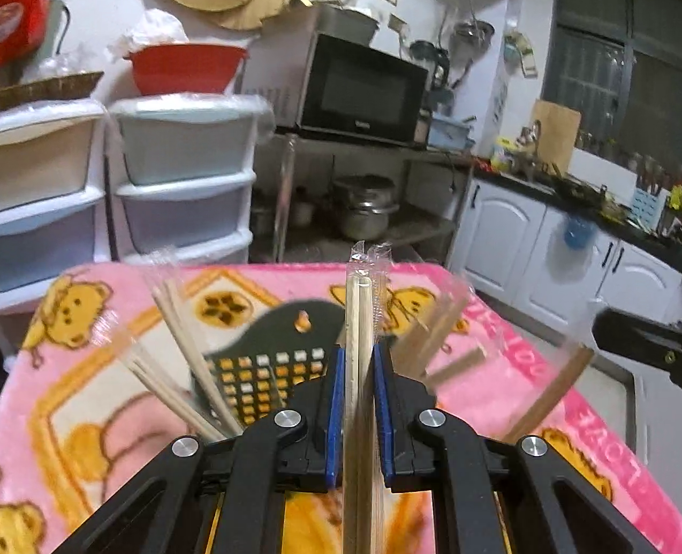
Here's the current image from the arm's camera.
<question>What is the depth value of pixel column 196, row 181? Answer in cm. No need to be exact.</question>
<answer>62 cm</answer>
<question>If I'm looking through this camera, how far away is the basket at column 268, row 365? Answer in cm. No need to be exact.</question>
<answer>25 cm</answer>
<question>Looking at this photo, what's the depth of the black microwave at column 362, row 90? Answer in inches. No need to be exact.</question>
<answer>31 in</answer>
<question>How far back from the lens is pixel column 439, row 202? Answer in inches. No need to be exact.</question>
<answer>68 in</answer>
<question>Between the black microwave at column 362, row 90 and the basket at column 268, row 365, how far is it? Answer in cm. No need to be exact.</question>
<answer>78 cm</answer>
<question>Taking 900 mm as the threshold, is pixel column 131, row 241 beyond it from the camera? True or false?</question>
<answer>False</answer>
